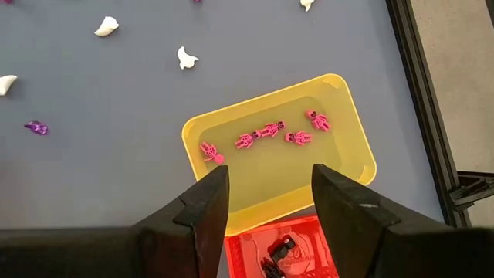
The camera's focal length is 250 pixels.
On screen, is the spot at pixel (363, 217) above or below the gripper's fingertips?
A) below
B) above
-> A
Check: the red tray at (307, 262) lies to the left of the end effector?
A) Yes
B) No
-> B
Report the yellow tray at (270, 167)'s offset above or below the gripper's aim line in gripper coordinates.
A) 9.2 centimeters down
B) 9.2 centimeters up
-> A
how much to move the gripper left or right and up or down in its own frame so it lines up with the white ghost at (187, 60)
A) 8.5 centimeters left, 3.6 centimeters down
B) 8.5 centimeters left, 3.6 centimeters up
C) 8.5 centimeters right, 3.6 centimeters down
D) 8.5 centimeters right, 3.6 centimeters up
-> B
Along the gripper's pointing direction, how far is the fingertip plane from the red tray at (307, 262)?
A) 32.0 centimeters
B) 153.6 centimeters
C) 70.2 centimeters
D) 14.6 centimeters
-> D
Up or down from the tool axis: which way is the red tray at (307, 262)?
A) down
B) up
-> A
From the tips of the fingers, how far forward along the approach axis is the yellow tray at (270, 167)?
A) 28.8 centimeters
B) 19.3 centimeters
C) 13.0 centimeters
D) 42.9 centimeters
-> B
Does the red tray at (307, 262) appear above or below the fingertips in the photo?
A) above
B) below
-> B
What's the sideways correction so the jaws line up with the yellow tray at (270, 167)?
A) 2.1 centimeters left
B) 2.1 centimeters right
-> B
